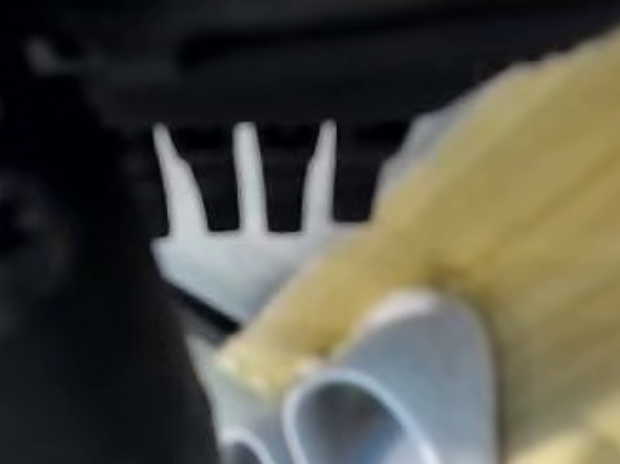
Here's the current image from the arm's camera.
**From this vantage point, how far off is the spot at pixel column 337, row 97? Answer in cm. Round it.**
The camera is 7 cm from the spot at pixel column 337, row 97.

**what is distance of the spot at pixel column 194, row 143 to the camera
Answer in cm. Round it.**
Depth: 12 cm.

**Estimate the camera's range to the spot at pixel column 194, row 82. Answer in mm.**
It's about 63 mm away.

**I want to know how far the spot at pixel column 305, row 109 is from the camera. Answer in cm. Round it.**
Roughly 7 cm.

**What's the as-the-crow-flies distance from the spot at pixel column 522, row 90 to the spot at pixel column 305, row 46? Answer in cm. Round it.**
Close to 28 cm.

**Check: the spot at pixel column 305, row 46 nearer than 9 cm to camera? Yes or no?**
yes

